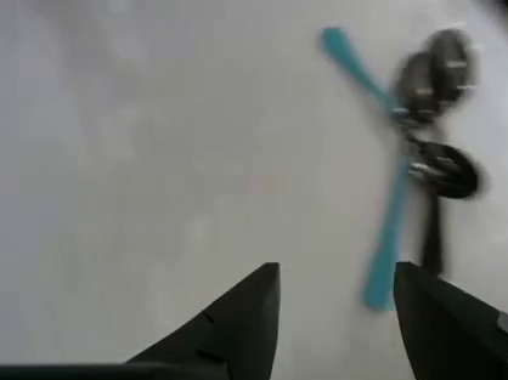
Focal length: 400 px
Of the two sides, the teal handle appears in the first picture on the right.
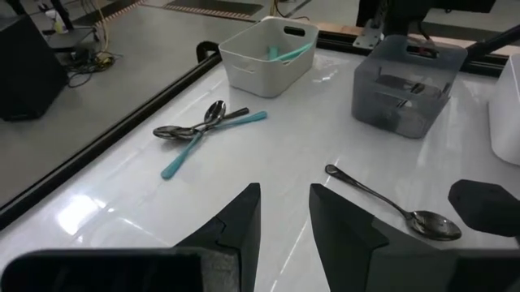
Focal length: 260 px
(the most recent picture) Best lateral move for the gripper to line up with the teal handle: left.
